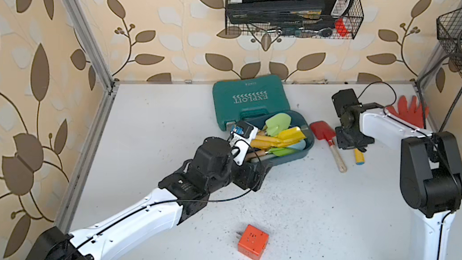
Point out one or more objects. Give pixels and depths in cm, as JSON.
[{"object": "orange cube", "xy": [253, 242], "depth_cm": 80.8}]
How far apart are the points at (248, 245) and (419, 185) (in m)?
0.43
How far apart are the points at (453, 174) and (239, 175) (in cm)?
40.8
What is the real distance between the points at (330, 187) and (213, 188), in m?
0.44
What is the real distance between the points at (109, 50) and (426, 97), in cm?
118.5
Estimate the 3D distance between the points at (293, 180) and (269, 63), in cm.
44.6
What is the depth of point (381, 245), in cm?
86.0
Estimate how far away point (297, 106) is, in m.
1.16
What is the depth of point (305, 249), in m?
0.85
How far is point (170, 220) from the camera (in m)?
0.56
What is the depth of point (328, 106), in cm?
116.9
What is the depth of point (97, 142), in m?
1.09
